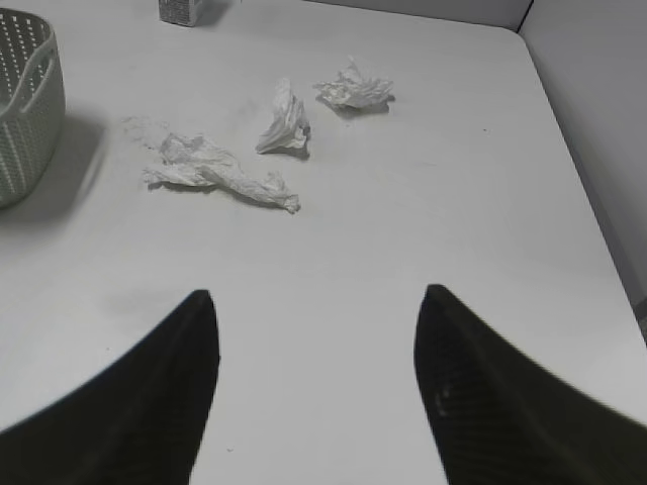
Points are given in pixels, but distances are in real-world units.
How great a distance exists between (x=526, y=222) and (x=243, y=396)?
281 millimetres

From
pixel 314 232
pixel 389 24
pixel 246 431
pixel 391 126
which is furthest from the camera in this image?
pixel 389 24

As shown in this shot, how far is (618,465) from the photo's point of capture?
56 mm

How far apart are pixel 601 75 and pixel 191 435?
52.6 centimetres

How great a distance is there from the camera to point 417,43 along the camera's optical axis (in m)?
0.599

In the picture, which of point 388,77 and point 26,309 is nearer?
point 26,309

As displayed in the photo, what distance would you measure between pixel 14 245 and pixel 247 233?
6.44 inches

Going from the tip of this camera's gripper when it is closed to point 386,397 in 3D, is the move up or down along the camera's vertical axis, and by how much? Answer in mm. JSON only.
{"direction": "down", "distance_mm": 86}

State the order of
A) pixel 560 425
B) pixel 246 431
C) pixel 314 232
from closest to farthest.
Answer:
1. pixel 560 425
2. pixel 246 431
3. pixel 314 232

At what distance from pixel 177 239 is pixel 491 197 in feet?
0.901

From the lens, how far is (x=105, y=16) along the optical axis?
552 millimetres

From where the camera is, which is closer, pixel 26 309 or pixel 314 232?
pixel 26 309

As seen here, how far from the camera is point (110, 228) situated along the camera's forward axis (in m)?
0.376

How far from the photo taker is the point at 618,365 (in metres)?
0.358

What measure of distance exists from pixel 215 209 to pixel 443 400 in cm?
32.2

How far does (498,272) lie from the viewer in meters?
0.397

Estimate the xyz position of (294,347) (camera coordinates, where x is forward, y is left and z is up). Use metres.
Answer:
(0.335, 0.021, -0.083)

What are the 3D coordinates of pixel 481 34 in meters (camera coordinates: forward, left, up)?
(0.630, -0.197, 0.239)

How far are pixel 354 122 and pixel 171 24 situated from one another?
0.244m

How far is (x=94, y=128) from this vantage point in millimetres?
441

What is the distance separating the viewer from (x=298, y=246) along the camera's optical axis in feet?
1.272

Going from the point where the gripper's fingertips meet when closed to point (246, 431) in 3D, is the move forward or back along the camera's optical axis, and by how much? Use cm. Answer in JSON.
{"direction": "forward", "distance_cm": 17.6}

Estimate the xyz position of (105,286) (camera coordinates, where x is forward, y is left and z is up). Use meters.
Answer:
(0.346, 0.152, -0.043)

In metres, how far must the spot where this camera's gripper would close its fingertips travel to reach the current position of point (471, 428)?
0.045

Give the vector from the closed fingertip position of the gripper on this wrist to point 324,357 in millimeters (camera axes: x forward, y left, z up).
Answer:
(211, 0, -64)

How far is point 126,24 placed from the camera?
547 millimetres

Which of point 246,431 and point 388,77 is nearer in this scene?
point 246,431
